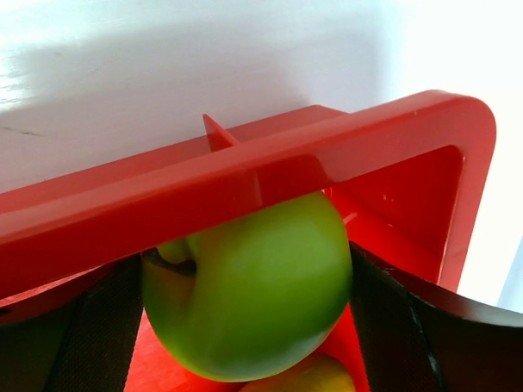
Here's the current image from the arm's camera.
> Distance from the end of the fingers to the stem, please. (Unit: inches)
Close to 1.8 inches.
